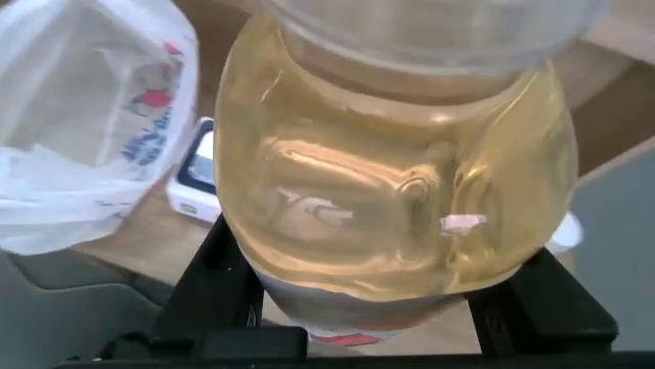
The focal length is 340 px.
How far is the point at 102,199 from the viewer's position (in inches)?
13.77

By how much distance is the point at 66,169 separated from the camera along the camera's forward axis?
0.387 m

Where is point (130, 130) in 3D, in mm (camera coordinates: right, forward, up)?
(-267, 451, 72)

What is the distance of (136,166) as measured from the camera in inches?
16.08

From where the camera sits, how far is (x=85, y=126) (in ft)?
1.443

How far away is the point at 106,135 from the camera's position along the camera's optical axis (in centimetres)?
44.4

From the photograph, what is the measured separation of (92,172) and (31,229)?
98 mm

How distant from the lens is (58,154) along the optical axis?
41.2cm

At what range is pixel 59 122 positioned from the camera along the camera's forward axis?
0.430 m

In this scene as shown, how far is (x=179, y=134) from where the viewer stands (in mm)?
433

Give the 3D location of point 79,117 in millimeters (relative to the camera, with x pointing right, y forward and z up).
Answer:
(-329, 440, 88)

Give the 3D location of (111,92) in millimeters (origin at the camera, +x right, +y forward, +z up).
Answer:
(-303, 465, 128)

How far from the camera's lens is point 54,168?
0.380 metres

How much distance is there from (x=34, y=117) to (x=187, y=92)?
0.623ft

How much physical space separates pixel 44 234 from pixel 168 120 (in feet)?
0.640
